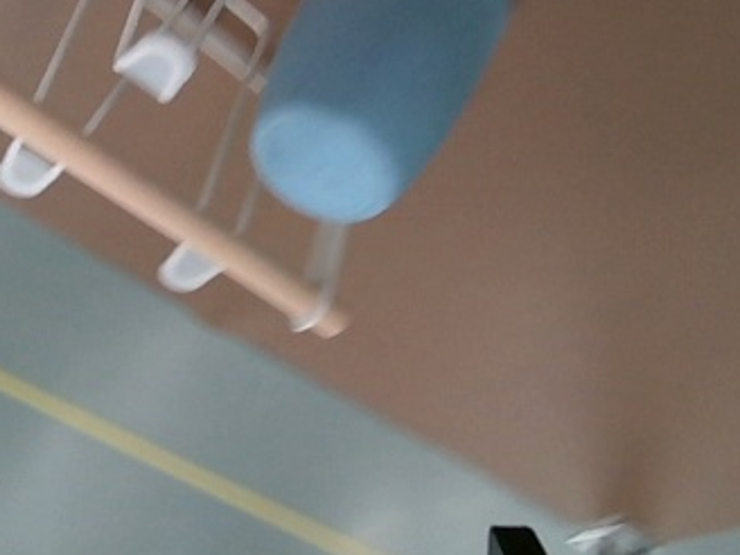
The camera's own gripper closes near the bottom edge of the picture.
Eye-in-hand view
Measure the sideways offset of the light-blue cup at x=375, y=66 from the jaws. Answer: Right 4.0 centimeters.
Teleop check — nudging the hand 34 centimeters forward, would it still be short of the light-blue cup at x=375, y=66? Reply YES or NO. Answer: NO.
